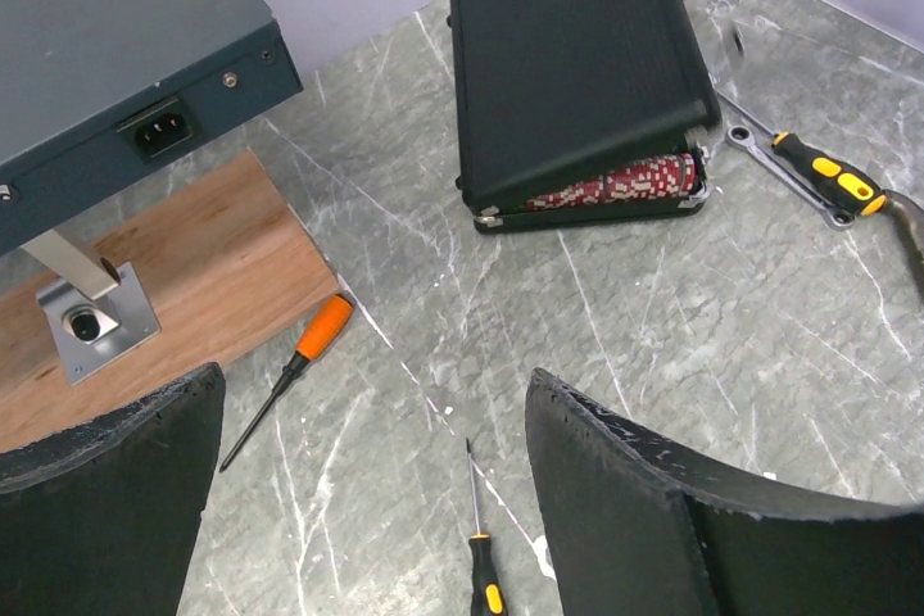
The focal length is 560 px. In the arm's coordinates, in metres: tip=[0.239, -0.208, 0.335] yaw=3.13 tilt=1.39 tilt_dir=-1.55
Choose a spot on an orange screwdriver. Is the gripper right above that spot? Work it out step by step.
Orange screwdriver: at (298, 358)
Spot straight below the gripper: (451, 532)
Gap right in the picture ≈ -0.132 m
Gap up in the picture ≈ 0.144 m
Picture right, in the arm's axes = (cos(yaw), sin(yaw)) = (cos(3.13), sin(3.13)) = (-1.000, 0.012)
Picture up, in the arm's axes = (-sin(yaw), cos(yaw)) = (-0.012, -1.000)
Move = gap right · picture right + gap up · picture up = -0.132 · (-1.000, 0.012) + 0.144 · (-0.012, -1.000) = (0.130, -0.146) m
Target = tip + move = (0.239, -0.208) + (0.130, -0.146) = (0.369, -0.354) m
Distance to move = √(0.130² + (-0.146)²) = 0.195 m
Lined up (within 0.02 m)? 0.195 ≥ 0.02, so no
